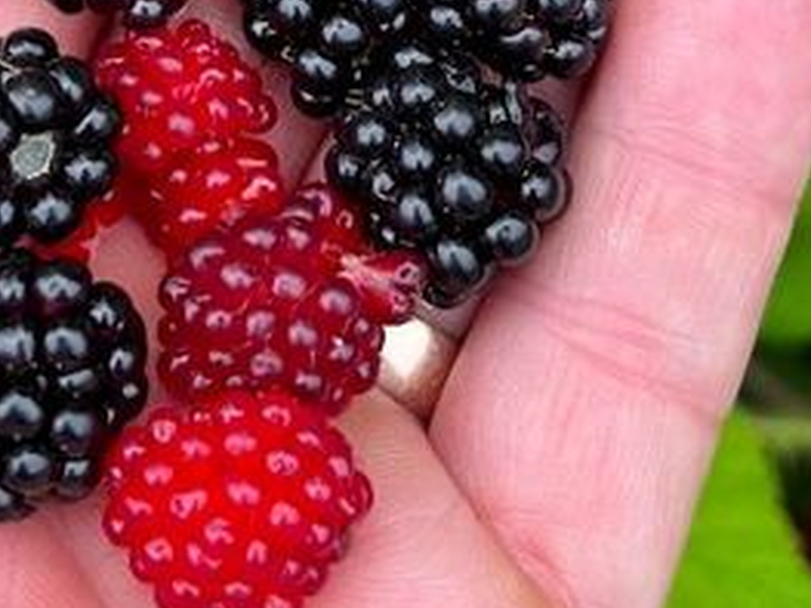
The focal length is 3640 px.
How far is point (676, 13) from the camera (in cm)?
32.3
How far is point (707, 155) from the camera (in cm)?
31.9
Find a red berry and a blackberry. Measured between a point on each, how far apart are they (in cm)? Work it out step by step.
Red berry: at (235, 504), depth ≈ 29.2 cm
Blackberry: at (32, 381), depth ≈ 29.6 cm
Difference across the image ≈ 1.9 cm
Depth difference = 29.6 − 29.2 = 0.4 cm
Straight-line distance = √(difference across the image² + depth difference²) = √(1.9² + 0.4²) = 1.9 cm
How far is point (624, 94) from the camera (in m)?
0.325
